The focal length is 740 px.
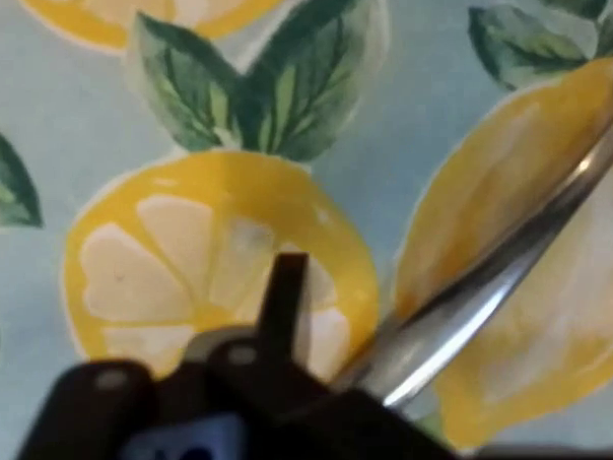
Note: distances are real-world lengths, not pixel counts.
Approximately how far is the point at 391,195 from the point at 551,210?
37mm

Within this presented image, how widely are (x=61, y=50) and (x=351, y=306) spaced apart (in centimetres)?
8.8

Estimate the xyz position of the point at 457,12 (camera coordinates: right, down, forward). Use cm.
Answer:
(3.3, -4.7, 15.7)

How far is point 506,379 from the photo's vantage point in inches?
7.03

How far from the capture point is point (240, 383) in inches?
4.37

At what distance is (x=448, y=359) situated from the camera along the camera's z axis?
17.7 centimetres

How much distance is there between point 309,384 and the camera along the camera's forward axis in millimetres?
109

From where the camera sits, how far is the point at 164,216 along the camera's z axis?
0.18 meters

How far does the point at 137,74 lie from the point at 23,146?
32mm

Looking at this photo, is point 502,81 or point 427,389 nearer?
point 502,81

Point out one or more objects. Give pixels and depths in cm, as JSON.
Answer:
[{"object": "metal spoon", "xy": [529, 235], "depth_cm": 16.7}]

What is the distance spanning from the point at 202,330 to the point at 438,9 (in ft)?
0.31

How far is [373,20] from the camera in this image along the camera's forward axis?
16.0 centimetres

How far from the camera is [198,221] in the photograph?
0.584 ft

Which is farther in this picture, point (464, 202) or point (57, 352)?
point (57, 352)

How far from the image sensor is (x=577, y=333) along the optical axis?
0.17 meters

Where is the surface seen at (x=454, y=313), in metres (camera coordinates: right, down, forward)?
(0.035, 0.020, 0.173)
